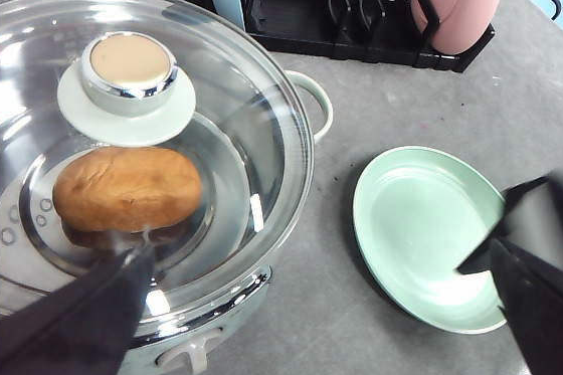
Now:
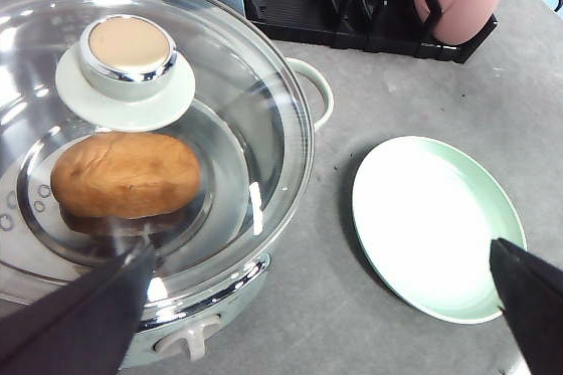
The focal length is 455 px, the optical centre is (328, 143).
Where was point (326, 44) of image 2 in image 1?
[325, 55]
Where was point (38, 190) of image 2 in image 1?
[40, 204]
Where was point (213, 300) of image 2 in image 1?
[215, 313]
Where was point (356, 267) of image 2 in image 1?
[357, 278]
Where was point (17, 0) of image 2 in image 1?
[18, 18]
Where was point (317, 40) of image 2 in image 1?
[316, 52]
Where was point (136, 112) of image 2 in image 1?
[137, 127]
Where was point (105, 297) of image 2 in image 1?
on the gripper
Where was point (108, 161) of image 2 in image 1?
[109, 175]
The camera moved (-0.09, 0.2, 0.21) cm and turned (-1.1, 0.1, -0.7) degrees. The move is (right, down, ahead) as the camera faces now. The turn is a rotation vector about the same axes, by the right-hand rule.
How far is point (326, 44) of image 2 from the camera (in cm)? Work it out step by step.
In image 1: (325, 55)
Lens distortion: small
Without the rotation = (325, 55) rotated by (1.1, -0.1, 0.7) degrees = (325, 46)
Disparity in y = 46 − 44 = 2 px, too small to triangulate
Depth ≈ 58.7 cm
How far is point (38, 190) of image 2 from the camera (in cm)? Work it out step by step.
In image 1: (40, 204)
Lens distortion: small
Without the rotation = (40, 204) rotated by (1.1, -0.1, 0.7) degrees = (39, 192)
Disparity in y = 192 − 190 = 2 px, too small to triangulate
Depth ≈ 33.8 cm
